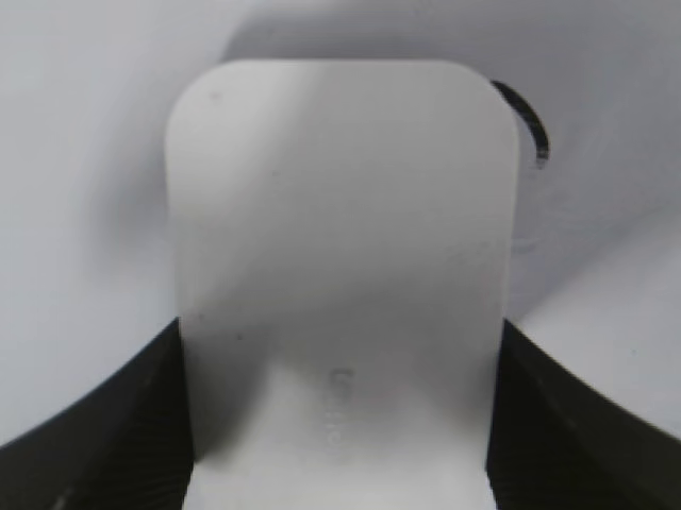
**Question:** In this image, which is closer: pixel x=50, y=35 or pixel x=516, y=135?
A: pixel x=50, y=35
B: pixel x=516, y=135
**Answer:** B

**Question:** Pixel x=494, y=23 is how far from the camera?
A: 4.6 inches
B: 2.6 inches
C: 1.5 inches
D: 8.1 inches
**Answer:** A

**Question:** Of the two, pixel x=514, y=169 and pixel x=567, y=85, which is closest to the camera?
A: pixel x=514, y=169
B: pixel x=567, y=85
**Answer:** A

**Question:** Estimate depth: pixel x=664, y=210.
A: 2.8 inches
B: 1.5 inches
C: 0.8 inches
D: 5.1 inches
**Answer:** D

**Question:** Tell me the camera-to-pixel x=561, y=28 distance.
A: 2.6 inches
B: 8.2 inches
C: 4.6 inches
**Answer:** C

